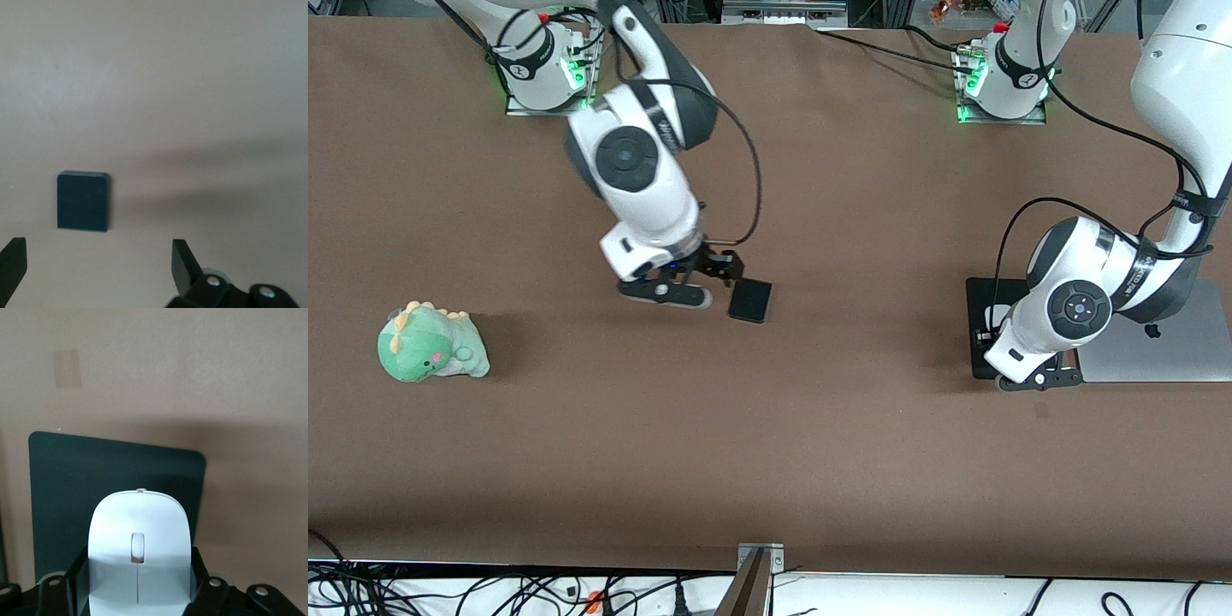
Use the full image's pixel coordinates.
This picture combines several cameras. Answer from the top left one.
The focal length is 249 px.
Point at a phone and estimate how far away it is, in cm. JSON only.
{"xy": [83, 199], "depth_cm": 34.3}
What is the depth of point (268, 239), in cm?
34.2
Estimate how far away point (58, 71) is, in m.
0.333
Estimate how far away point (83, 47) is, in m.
0.326
